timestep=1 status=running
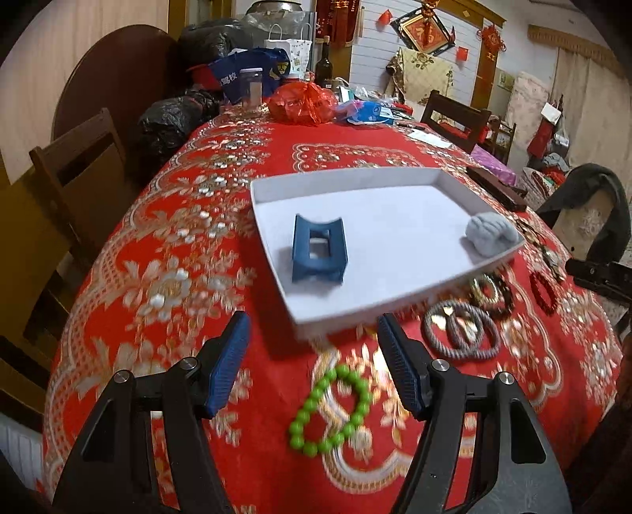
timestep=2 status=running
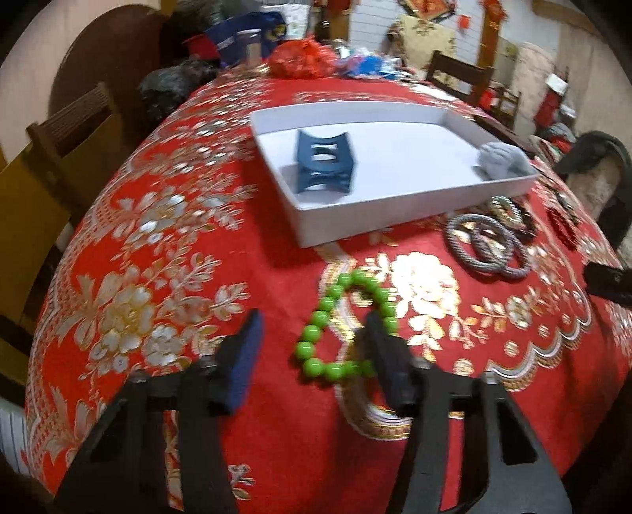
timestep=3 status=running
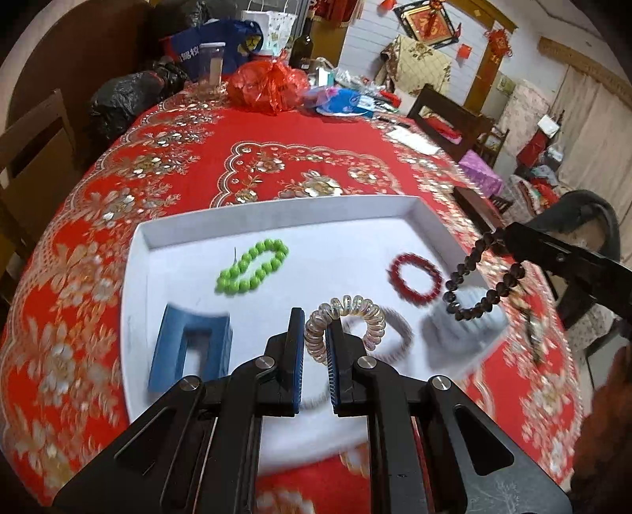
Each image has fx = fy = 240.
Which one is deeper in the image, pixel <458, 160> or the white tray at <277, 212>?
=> pixel <458, 160>
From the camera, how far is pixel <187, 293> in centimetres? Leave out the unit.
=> 18.8
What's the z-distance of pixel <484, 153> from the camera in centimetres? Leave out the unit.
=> 242.5
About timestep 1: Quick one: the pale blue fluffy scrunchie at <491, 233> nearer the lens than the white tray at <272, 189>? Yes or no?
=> yes
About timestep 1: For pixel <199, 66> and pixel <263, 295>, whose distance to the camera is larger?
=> pixel <199, 66>
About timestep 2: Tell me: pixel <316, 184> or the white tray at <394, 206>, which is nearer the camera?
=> white tray at <394, 206>
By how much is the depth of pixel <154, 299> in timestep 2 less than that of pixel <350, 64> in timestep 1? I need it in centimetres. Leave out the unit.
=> 189.7
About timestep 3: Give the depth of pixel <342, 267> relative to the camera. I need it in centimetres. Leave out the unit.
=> 23.8
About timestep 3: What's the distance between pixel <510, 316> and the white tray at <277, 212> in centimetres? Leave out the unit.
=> 32.8
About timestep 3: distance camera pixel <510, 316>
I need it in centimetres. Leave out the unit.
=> 24.3
